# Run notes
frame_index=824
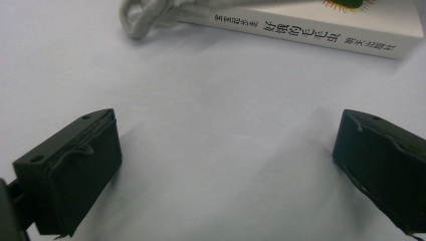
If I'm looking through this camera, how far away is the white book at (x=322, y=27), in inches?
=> 4.6 inches.
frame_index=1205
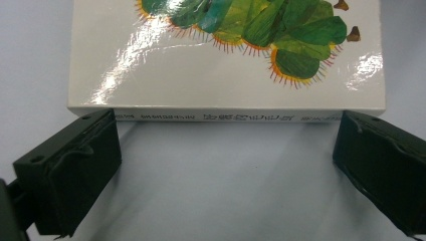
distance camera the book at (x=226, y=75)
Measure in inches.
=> 3.6 inches.
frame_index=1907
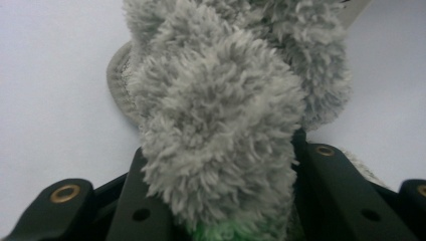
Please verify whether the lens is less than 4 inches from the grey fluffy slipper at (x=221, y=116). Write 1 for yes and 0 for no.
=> 1
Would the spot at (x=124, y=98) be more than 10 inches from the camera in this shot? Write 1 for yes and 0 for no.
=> 0
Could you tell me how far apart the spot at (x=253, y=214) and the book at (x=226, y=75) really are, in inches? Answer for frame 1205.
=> 2.3 inches.
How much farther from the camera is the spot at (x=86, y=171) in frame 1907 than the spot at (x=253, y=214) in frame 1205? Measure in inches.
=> 1.0 inches.
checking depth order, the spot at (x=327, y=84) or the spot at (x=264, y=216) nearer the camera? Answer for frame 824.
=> The spot at (x=264, y=216).
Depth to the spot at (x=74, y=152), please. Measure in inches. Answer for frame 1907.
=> 4.7 inches.
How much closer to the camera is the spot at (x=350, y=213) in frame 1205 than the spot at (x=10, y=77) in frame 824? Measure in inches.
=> 0.9 inches.
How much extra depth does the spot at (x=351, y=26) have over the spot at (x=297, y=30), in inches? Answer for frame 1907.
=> 3.0 inches.
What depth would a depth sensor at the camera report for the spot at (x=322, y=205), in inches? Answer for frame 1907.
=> 2.4 inches.
